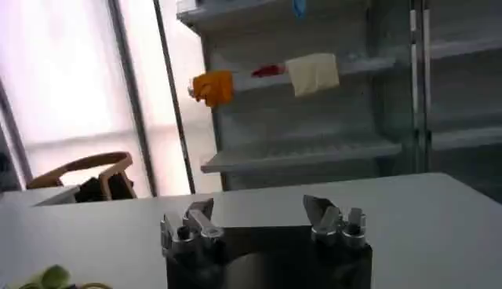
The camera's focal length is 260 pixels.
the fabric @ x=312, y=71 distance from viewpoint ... 1.07 m.
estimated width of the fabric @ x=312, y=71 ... 0.19 m.
